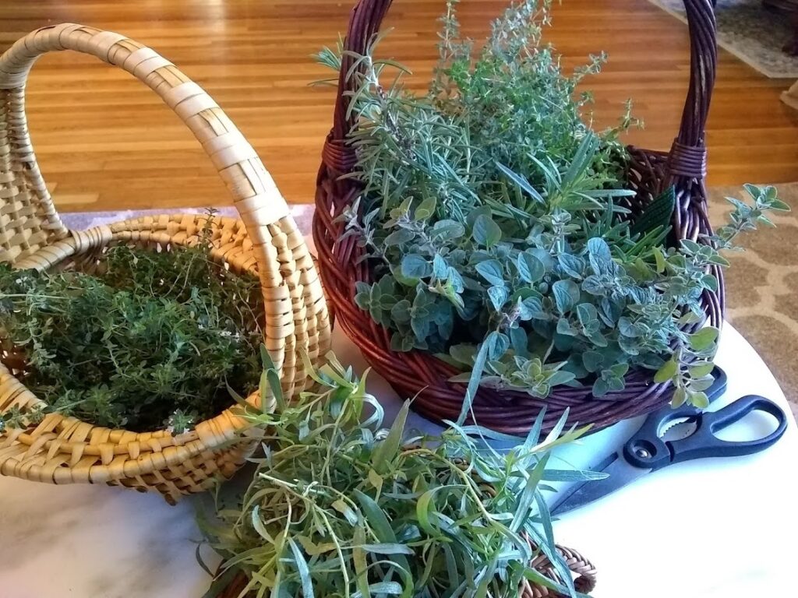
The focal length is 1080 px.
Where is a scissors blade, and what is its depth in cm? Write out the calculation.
Pixel: (599, 487)
Edge pixels: (552, 511), (650, 469)
Apparent size = √((650 − 552)² + (511 − 469)²) = 107 px
True size ≈ 7.8 cm
Distance = focal length × true size ÷ apparent size = 1080 × 7.8 ÷ 107 = 78.7 cm
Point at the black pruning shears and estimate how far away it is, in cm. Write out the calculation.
Pixel: (675, 443)
Edge pixels: (551, 507), (772, 402)
Apparent size = √((772 − 551)² + (507 − 402)²) = 245 px
True size ≈ 18.6 cm
Distance = focal length × true size ÷ apparent size = 1080 × 18.6 ÷ 245 = 82.0 cm
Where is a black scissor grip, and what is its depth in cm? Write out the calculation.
Pixel: (723, 421)
Edge pixels: (672, 452), (783, 411)
Apparent size = √((783 − 672)² + (452 − 411)²) = 118 px
True size ≈ 9.0 cm
Distance = focal length × true size ÷ apparent size = 1080 × 9.0 ÷ 118 = 82.4 cm
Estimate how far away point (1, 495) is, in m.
0.793
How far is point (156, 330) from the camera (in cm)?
79.0
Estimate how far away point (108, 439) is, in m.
0.741
